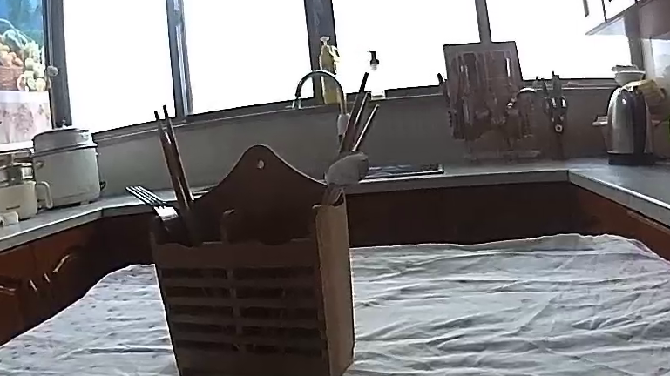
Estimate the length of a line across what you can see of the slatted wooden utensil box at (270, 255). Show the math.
Actual size ≈ 15.2 cm
Edge pixels: (152, 250), (350, 260)
Apparent size = sqrt((350 - 152)^2 + (260 - 250)^2) = 198 px
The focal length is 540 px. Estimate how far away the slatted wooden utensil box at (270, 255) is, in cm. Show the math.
Distance = focal length * actual size / apparent size = 540 * 15.2 / 198 = 41.5 cm
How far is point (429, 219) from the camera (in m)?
1.383
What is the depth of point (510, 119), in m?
1.683
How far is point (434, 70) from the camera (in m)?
1.921
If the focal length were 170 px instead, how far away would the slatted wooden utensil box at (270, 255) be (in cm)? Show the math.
Distance = focal length * actual size / apparent size = 170 * 15.2 / 198 = 13.1 cm
